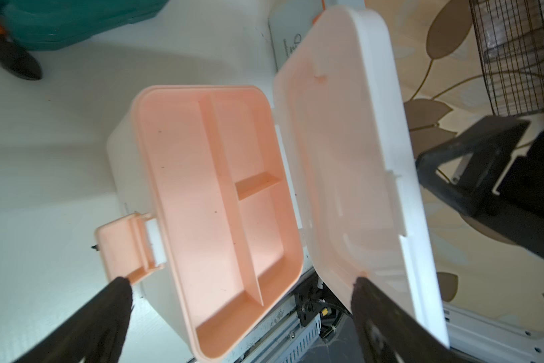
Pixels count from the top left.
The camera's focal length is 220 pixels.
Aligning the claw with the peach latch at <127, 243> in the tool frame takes 3.4 inches to the left and 1.5 inches down.
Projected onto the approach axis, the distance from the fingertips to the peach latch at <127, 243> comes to 2.4 inches.
